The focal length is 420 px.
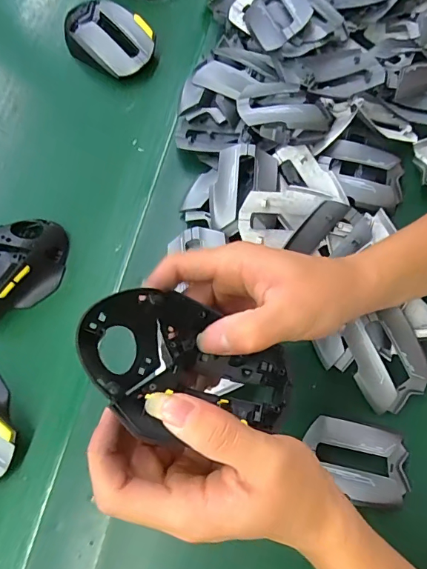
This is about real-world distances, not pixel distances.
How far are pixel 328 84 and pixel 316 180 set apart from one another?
0.326 ft

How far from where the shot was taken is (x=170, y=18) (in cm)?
51.1

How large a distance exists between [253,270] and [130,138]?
27.0 centimetres

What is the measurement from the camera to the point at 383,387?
316mm

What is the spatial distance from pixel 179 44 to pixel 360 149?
0.241 meters

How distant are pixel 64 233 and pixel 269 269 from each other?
0.242m

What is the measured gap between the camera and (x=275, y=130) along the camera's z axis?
15.00 inches

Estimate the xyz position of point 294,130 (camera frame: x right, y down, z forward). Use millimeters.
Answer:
(71, -133, 376)

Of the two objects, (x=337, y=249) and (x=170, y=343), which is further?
(x=337, y=249)

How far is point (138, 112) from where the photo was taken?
0.463 meters

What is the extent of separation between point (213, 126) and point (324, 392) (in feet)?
0.885

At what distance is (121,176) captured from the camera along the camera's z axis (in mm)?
437

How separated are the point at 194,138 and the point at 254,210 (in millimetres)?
109

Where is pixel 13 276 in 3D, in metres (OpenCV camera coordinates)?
(-0.169, -0.005, 0.374)

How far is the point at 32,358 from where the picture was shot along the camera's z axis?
15.05 inches

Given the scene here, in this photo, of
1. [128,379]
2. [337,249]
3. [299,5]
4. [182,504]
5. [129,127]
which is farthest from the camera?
[129,127]

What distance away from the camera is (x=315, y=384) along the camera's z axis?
0.339 meters

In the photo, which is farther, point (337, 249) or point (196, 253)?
point (337, 249)

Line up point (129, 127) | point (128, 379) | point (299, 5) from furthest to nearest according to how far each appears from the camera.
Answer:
point (129, 127), point (299, 5), point (128, 379)

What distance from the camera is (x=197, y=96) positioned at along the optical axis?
16.71 inches

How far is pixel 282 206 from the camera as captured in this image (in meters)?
0.368

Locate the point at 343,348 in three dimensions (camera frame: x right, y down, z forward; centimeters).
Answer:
(10.5, 5.2, 33.2)

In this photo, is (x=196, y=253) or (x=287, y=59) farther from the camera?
(x=287, y=59)
